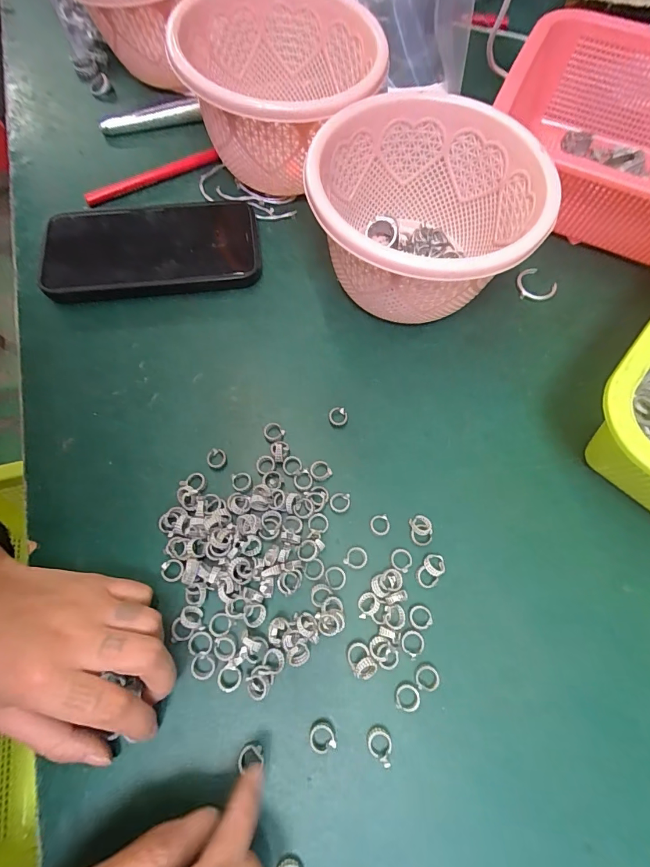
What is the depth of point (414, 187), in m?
0.234
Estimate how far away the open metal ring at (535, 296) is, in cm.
32.4
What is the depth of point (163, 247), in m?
0.304
